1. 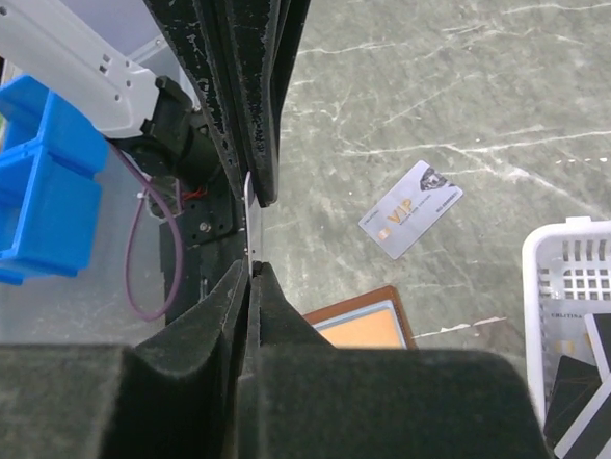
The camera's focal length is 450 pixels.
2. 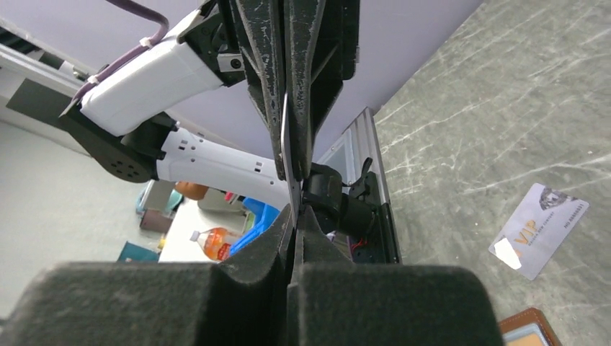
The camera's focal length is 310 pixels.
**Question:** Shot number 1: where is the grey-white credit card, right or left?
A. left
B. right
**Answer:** B

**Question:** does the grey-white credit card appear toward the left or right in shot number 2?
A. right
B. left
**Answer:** A

